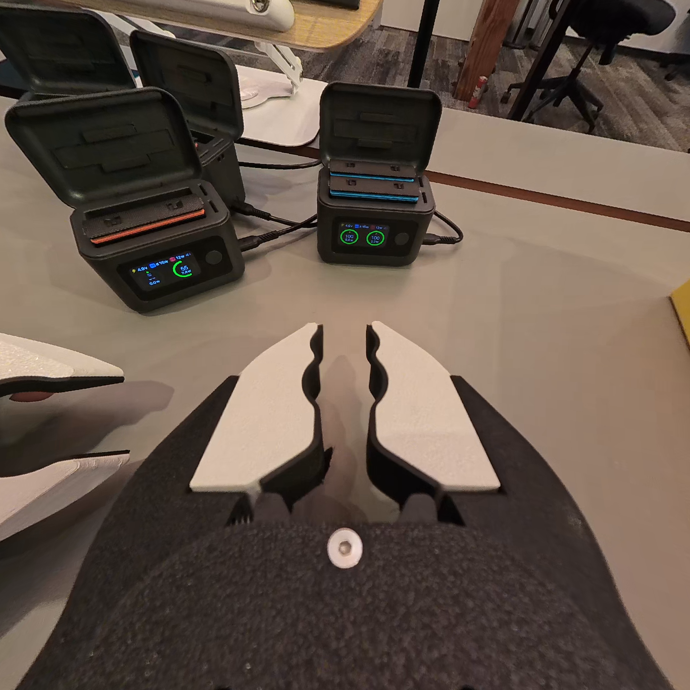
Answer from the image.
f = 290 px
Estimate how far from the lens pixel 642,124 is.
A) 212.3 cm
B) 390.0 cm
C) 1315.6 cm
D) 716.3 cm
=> A) 212.3 cm
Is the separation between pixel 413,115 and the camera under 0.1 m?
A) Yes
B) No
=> B) No
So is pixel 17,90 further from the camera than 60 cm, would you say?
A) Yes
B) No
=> B) No
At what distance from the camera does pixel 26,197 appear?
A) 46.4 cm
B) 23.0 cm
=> B) 23.0 cm
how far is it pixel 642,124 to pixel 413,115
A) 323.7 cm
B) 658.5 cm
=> A) 323.7 cm
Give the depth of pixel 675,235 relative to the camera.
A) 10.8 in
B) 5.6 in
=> A) 10.8 in
